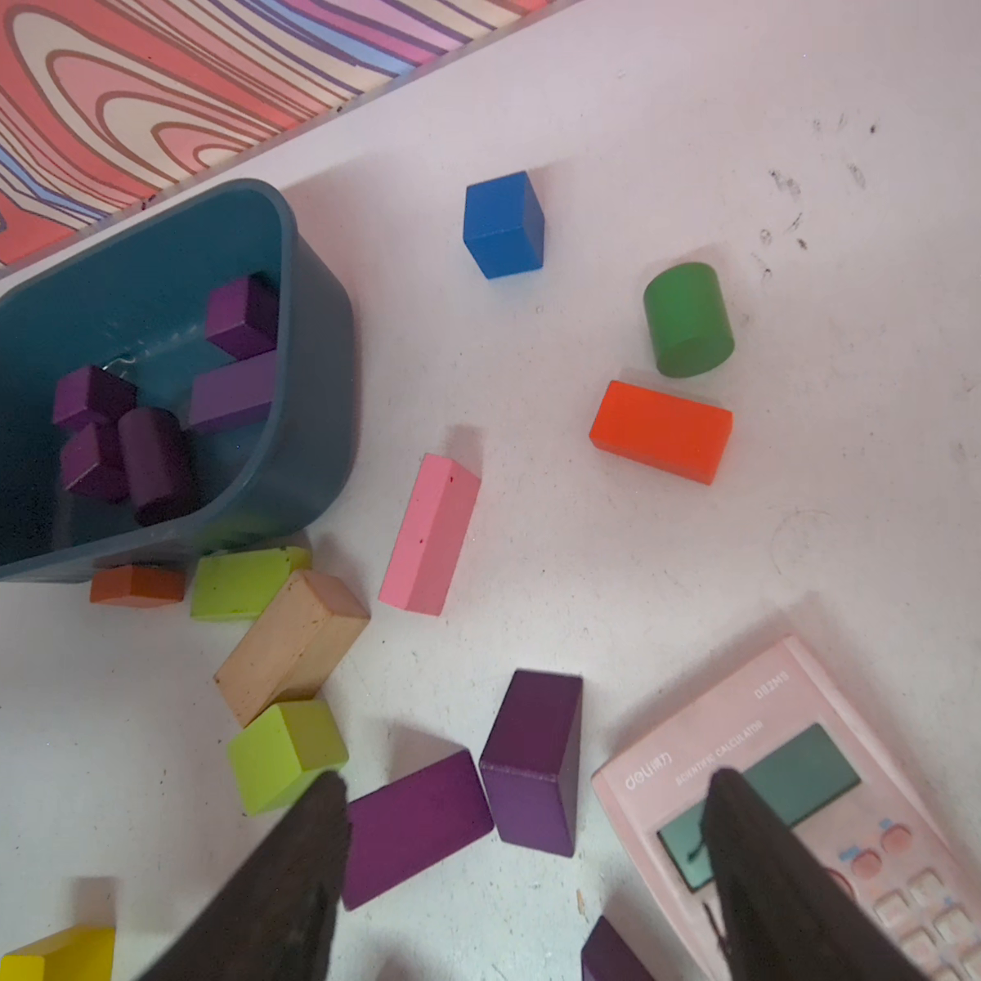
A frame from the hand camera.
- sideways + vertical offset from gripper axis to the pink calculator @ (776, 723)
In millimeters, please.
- 79 millimeters to the right, 52 millimeters down.
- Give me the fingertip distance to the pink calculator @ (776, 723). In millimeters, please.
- 114 millimeters.
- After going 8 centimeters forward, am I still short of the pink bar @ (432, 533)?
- Yes.
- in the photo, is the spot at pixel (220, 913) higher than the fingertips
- No.
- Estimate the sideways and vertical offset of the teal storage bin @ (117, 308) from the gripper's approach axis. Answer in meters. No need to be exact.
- 0.25 meters to the left, 0.03 meters up.
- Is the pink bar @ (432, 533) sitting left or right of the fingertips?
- Left.
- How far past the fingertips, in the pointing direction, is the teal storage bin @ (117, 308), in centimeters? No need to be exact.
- 28 centimeters.
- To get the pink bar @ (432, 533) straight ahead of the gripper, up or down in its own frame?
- Down.
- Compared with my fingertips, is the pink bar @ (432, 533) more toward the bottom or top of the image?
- Top.
